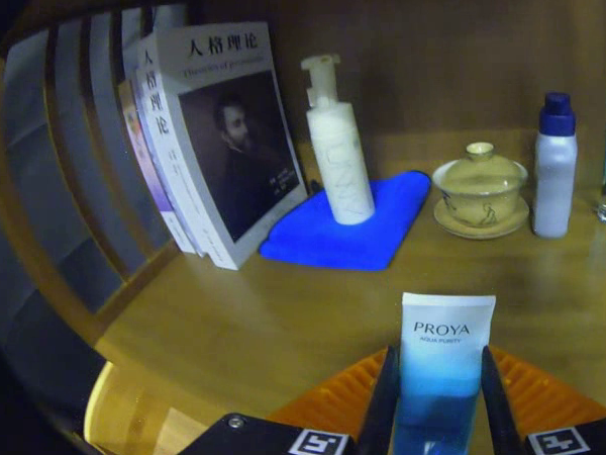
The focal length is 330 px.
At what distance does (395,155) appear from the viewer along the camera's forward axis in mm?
356

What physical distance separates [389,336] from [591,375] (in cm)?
12.9

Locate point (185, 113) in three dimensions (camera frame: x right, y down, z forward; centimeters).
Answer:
(-11.2, -10.6, 26.3)

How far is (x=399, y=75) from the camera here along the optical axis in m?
0.297

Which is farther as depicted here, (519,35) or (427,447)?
(519,35)

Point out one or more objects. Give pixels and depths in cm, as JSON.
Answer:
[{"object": "blue cap", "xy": [557, 122], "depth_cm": 16.6}, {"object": "folded blue cloth", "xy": [351, 236], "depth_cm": 28.6}, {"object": "wooden countertop", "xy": [589, 311], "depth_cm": 14.4}, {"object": "white pump bottle", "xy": [338, 150], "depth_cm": 27.9}, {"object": "white-to-blue cosmetic tube", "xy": [439, 372], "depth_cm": 11.6}, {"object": "saucer", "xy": [482, 232], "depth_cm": 23.6}]

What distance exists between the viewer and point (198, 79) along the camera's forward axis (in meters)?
0.264

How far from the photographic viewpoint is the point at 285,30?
1.058 feet

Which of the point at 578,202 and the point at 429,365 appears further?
the point at 578,202

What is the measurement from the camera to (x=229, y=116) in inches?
12.11

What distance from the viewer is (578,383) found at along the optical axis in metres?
0.112

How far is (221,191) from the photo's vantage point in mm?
312

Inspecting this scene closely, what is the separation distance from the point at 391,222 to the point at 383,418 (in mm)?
223

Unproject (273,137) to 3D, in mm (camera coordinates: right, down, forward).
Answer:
(-40, -114, 368)

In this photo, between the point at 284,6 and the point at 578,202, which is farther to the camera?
the point at 284,6

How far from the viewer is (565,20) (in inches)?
6.87

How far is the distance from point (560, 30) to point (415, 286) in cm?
30.2

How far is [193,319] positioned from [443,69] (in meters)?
0.360
